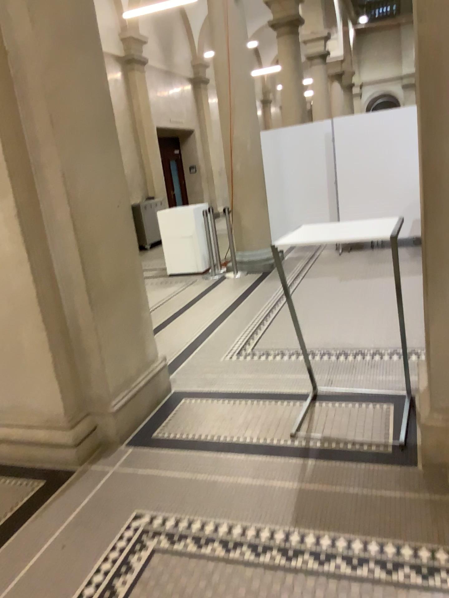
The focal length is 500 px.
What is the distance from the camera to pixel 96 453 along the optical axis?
9.38ft

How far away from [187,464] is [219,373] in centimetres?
118

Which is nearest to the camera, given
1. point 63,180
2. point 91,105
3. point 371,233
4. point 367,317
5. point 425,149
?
point 425,149

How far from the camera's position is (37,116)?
2.54 metres

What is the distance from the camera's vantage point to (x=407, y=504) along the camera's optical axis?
2143 millimetres

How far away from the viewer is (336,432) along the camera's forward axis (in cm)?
275

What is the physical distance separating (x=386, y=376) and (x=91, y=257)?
2.06 m

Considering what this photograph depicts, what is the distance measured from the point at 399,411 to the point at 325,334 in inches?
57.1

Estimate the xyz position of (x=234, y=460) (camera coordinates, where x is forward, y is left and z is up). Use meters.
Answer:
(2.63, -0.06, -0.89)

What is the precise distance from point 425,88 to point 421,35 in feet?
0.65

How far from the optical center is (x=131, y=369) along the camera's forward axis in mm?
3139

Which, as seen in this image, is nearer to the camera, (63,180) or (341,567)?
(341,567)

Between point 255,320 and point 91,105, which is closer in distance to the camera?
point 91,105

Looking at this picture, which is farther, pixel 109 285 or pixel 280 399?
pixel 280 399

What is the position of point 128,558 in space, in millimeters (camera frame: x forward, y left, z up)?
(2041, 389, -1093)

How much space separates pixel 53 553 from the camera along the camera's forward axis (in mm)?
2129

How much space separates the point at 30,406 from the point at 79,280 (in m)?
0.81

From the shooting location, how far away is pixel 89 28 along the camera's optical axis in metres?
2.83

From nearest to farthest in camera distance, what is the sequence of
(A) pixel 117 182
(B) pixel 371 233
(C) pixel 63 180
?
(B) pixel 371 233 < (C) pixel 63 180 < (A) pixel 117 182

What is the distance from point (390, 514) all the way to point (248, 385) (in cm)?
153

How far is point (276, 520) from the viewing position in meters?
2.15

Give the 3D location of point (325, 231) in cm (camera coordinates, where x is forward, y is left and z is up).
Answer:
(273, -56, 34)

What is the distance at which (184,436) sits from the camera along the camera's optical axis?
2939mm
